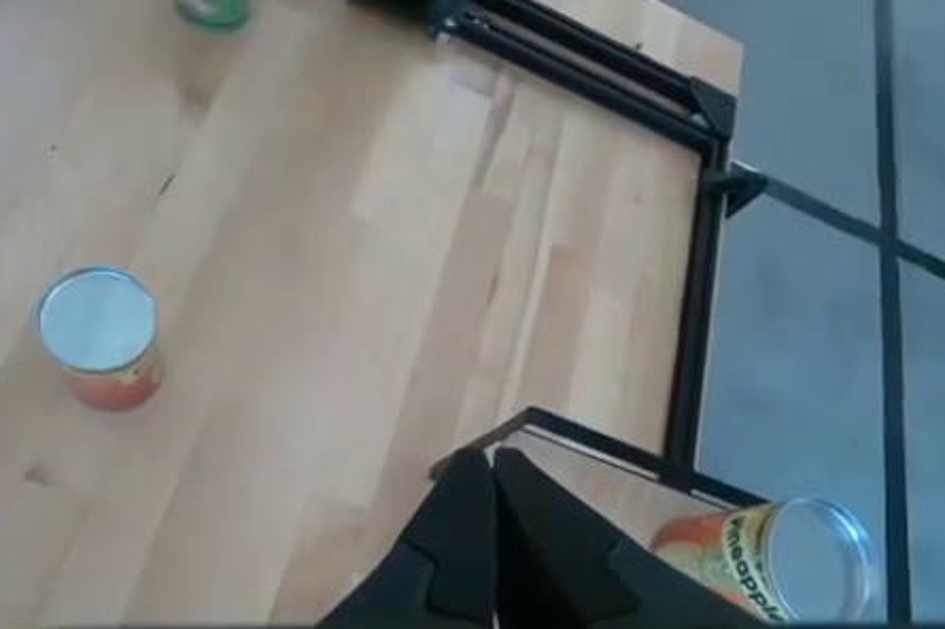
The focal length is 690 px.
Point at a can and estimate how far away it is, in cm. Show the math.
Pixel: (98, 309)
Edges: (46, 345), (155, 332)
Apparent size = sqrt((155 - 46)^2 + (345 - 332)^2) = 110 px
Physical size ≈ 6.2 cm
Depth = focal length * physical size / apparent size = 690 * 6.2 / 110 = 38.9 cm
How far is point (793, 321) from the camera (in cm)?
185.9
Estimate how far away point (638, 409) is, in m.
0.627
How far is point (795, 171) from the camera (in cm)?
205.2
